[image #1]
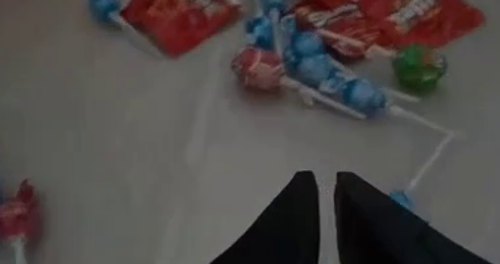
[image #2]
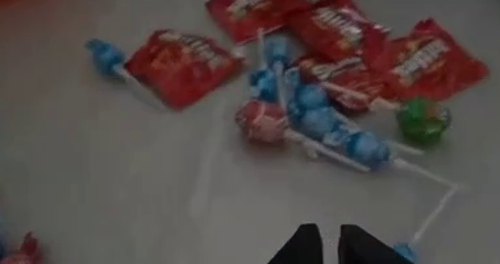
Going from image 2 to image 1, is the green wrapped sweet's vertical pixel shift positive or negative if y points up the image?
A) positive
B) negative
A) positive
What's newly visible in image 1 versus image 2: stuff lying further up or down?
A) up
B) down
B) down
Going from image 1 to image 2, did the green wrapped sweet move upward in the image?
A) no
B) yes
A) no
